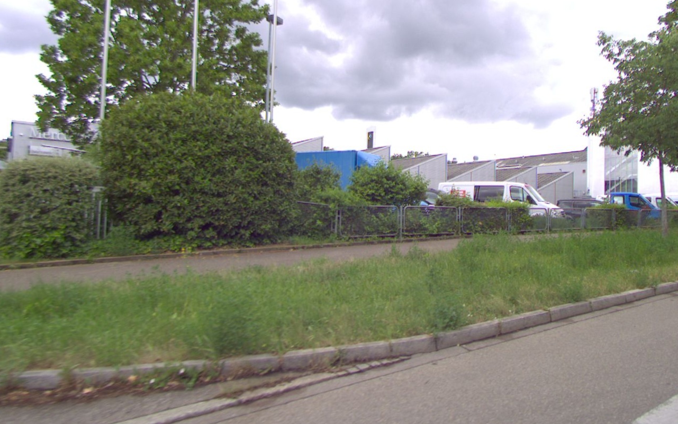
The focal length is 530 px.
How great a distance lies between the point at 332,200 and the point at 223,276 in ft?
19.5

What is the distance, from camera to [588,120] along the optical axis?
13.7m

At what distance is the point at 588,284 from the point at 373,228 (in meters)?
7.01

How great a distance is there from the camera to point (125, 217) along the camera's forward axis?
35.1 feet

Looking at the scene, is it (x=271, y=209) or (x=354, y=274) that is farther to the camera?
(x=271, y=209)

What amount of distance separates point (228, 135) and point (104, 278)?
487cm

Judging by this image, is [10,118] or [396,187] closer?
[396,187]

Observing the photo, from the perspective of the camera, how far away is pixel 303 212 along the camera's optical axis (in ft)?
49.2

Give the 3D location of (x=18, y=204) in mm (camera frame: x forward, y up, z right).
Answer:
(9285, 138, -5493)

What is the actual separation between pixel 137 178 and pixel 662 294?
935cm

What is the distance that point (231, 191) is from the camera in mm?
11244

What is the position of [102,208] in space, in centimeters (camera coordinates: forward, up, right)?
(1199, 9, -526)

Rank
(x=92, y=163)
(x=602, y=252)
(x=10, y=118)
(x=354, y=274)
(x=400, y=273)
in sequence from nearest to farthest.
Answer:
(x=400, y=273) < (x=354, y=274) < (x=602, y=252) < (x=92, y=163) < (x=10, y=118)

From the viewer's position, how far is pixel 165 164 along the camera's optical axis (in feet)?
34.3

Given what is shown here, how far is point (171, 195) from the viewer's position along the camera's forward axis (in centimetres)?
1063

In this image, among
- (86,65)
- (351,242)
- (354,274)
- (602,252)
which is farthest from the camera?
(86,65)

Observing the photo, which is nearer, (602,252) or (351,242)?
(602,252)

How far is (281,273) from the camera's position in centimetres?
772

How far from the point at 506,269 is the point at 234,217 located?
574cm

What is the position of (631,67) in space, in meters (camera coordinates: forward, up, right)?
(13.36, 3.65, 7.68)

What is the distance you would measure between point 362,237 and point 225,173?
4.09 metres

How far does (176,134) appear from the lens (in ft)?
34.7

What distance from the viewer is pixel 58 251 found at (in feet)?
31.3
